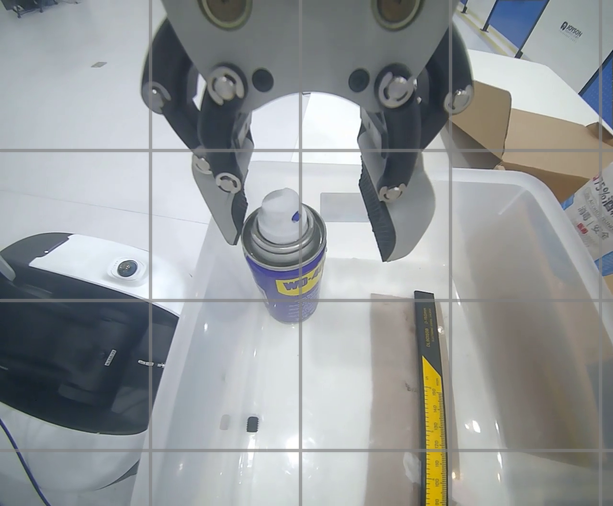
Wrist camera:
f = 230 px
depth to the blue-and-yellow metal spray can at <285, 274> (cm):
11.4
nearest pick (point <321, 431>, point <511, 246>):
point <321, 431>
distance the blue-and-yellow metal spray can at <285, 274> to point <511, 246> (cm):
17.6
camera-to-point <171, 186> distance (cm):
117.3
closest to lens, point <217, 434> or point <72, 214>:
point <217, 434>
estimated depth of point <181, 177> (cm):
121.4
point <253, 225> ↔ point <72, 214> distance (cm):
150.6
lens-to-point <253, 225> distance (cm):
11.6
